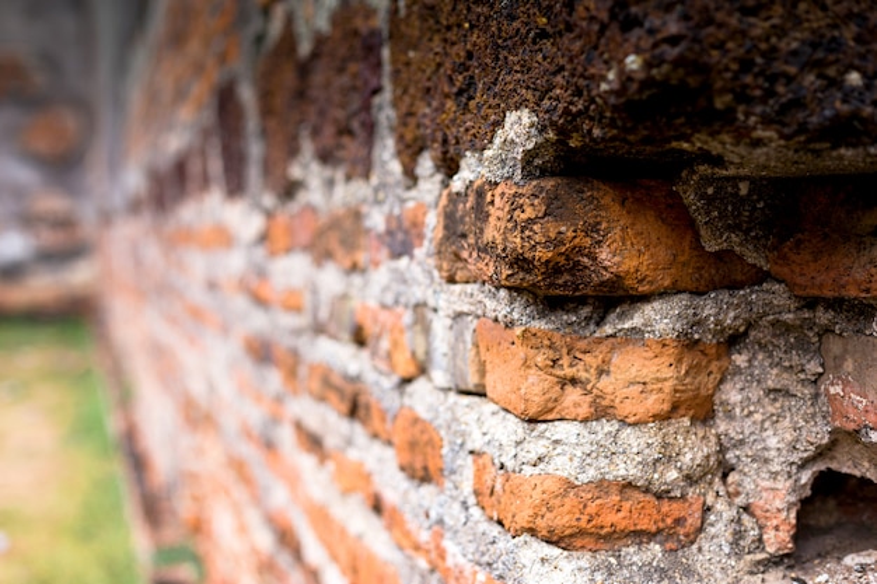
What distance separates the brick located at (580, 240) from the surface at (482, 185)? In cm, please.
9.0 cm.
Quick one: depth of the brick located at (580, 240)? In cm, please.
69.3 cm.
For this image, determine the depth of the surface at (482, 185). In cm, please.
75.2 cm.
Work out how far the surface at (741, 341) is from the camera's viewpoint. In cm, please.
73.0 cm.
